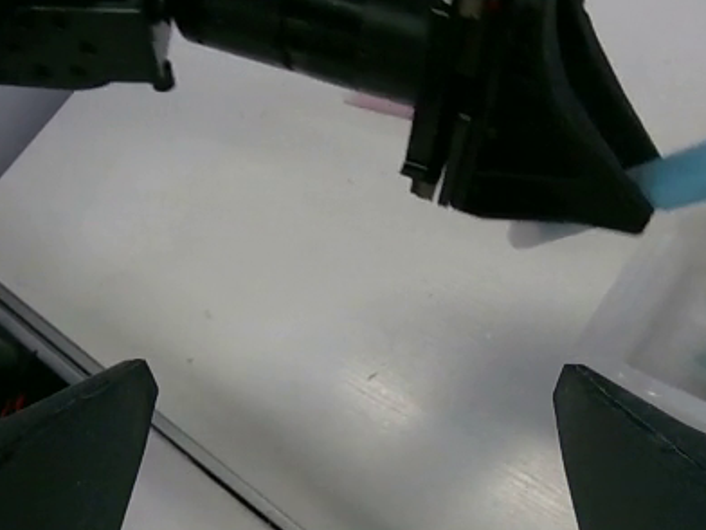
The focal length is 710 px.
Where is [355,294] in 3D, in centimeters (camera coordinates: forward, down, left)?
(52.9, 2.2, -0.2)

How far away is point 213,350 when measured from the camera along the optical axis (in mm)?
557

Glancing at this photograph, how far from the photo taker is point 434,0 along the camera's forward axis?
25.1 cm

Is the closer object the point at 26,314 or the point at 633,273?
the point at 633,273

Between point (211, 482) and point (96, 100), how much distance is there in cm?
50.0

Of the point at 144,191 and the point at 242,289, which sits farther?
the point at 144,191

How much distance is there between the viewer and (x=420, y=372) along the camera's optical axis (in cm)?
47.5

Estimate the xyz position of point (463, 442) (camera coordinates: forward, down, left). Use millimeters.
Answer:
(437, 111, -69)

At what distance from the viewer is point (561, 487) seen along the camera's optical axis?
1.313 feet

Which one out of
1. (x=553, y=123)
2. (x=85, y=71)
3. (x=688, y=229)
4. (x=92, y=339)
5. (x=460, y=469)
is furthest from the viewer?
(x=92, y=339)

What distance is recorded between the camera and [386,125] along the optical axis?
0.61 meters

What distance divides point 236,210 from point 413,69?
387 millimetres

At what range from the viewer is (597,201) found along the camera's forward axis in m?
0.28

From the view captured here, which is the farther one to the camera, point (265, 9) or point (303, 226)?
point (303, 226)

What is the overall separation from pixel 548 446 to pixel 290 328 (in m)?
0.21

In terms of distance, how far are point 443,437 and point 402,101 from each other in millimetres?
245

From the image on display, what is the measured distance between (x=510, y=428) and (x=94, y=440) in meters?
0.35

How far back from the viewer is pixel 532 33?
9.01 inches

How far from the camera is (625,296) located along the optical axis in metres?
0.40

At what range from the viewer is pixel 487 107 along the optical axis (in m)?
0.25

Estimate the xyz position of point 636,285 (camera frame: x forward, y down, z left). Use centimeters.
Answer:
(39.9, 1.2, -16.3)

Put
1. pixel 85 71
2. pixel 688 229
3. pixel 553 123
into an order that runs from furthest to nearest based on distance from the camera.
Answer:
pixel 688 229
pixel 85 71
pixel 553 123

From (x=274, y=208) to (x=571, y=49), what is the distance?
36.7cm
